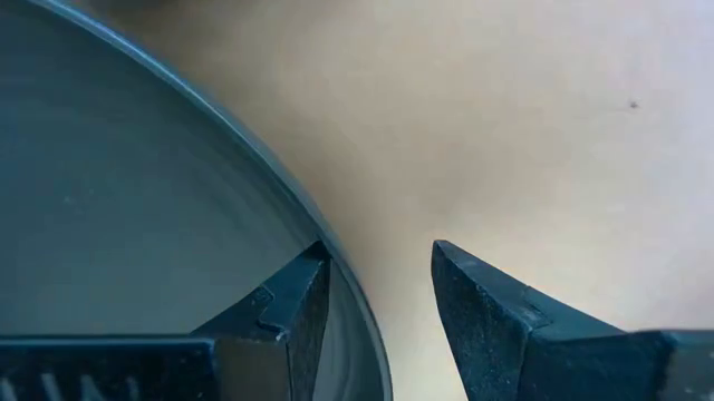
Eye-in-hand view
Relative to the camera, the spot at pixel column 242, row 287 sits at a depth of 14.4 cm.
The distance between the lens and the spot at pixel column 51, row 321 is 16.3 cm.
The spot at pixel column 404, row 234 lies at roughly 14.0 cm from the camera.
